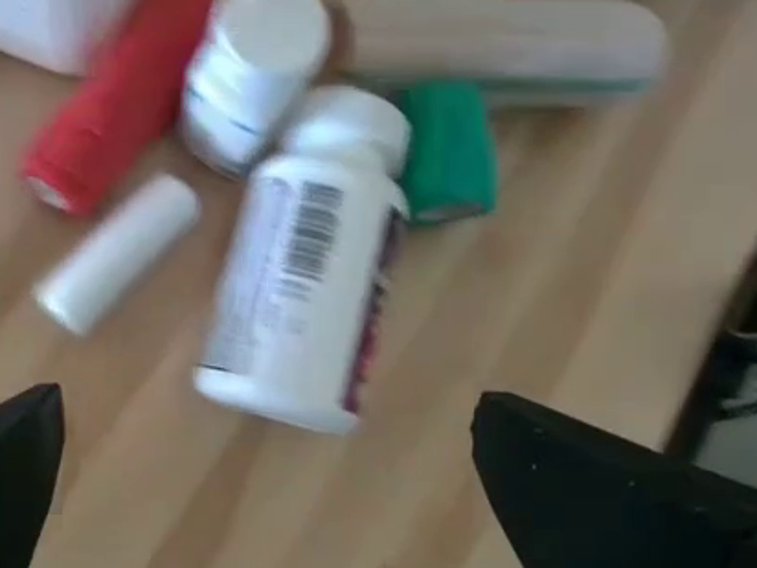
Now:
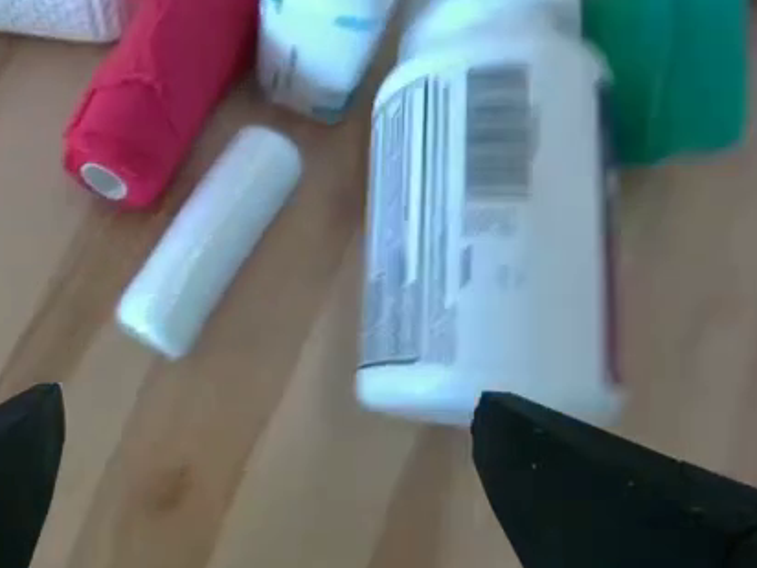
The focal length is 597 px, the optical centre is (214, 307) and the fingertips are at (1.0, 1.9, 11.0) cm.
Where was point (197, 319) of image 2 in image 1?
[100, 311]
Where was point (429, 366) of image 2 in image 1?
[237, 375]
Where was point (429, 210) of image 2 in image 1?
[258, 270]
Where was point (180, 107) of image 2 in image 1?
[117, 150]
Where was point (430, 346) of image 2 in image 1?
[238, 361]
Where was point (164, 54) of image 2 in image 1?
[110, 113]
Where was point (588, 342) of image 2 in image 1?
[335, 380]
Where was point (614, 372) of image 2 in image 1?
[350, 403]
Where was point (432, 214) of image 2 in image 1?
[259, 273]
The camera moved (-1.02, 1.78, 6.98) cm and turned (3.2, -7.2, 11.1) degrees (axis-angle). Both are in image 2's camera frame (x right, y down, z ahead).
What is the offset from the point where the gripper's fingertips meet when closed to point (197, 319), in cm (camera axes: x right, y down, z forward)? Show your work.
In image 1: (100, 311)
Lens distortion: small
Without the rotation = (100, 311) rotated by (-3.2, 7.2, -11.1) degrees = (182, 358)
Parallax in y = 358 - 319 = 39 px
Pixels from centre = 358 - 307 = 51 px
Depth = (focal length * move down - pixels from centre * move ahead) / parallax = (597 * 1.78 - 51 * 6.98) / 39 = (1062.66 - 355.98) / 39 = 706.68 / 39 = 18.1 cm
Right of the camera = (x - centre x) * depth / focal length = (197 - 214) * 18.1 / 597 = -0.5 cm
Down from the camera = (y - centre y) * depth / focal length = (319 - 307) * 18.1 / 597 = 0.4 cm
From the fingertips = (right, down, depth) - fingertips = (-0.5, 0.4, 18.1) - (1.0, 1.9, 11.0) = (-1.5, -1.5, 7.1) cm
Is that point where the fingertips would close? no
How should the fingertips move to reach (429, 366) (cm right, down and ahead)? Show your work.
In image 1: (237, 375)
Lens distortion: small
Without the rotation = (237, 375) rotated by (-3.2, 7.2, -11.1) degrees = (329, 397)
Parallax in x = 329 - 429 = -100 px
Pixels from centre = 329 - 214 = 115 px
Depth = (focal length * move right - pixels from centre * move ahead) / parallax = (597 * (-1.02) - 115 * 6.98) / (-100) = (-608.94 - 802.7) / (-100) = -1411.64 / (-100) = 14.1 cm
Right of the camera = (x - centre x) * depth / focal length = (429 - 214) * 14.1 / 597 = 5.1 cm
Down from the camera = (y - centre y) * depth / focal length = (366 - 307) * 14.1 / 597 = 1.4 cm
From the fingertips = (right, down, depth) - fingertips = (5.1, 1.4, 14.1) - (1.0, 1.9, 11.0) = (4.1, -0.5, 3.1) cm
Is that point where the fingertips would close? no
